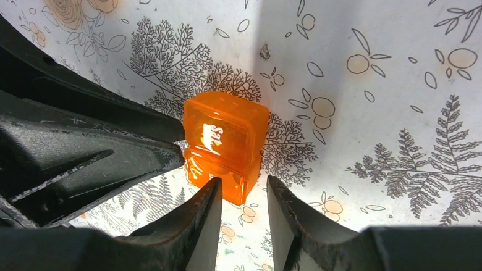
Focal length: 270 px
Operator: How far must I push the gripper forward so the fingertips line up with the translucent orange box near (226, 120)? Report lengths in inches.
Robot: about 0.3 in
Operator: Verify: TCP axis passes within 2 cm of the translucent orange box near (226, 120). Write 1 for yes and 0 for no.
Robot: 0
